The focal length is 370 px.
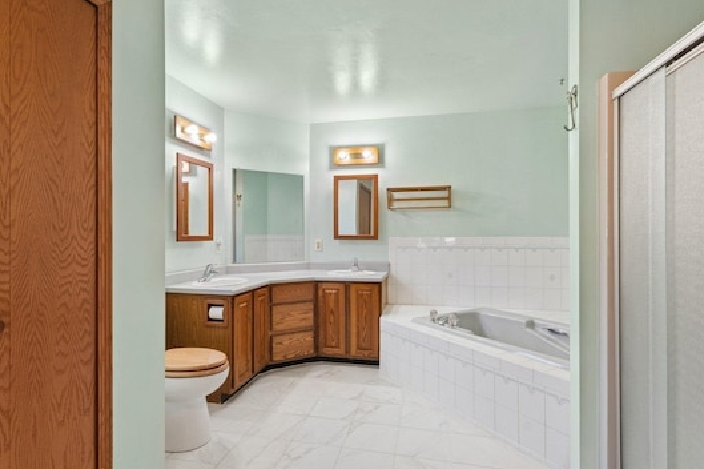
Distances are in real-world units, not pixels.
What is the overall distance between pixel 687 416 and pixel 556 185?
2.65 m

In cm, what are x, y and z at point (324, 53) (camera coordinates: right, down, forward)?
(-19, -118, 242)

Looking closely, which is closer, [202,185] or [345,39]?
[345,39]

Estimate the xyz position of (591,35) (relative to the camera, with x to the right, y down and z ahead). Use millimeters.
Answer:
(1033, -861, 1618)

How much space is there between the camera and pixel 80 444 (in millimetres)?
1274

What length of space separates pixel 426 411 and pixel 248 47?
262cm

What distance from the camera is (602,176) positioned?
62.1 inches

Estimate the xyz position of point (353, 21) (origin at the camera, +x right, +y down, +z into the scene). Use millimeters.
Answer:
(5, -1174, 2046)

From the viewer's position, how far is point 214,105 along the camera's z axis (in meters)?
3.33

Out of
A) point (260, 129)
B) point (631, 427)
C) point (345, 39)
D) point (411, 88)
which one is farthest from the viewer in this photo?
point (260, 129)

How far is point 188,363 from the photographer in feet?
6.73

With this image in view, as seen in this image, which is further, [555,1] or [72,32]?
[555,1]

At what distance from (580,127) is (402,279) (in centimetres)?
230

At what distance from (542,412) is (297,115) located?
10.1 feet

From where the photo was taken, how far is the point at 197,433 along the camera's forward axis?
2047 millimetres

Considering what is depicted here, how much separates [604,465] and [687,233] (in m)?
1.03

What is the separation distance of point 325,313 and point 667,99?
8.85 ft

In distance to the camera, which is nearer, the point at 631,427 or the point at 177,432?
the point at 631,427

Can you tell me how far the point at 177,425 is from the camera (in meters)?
2.02

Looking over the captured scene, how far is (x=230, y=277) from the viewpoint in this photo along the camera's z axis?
10.4 ft

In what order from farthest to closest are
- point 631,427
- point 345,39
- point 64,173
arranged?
point 345,39
point 631,427
point 64,173

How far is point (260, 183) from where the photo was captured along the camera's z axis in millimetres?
3663

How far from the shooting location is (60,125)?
47.1 inches
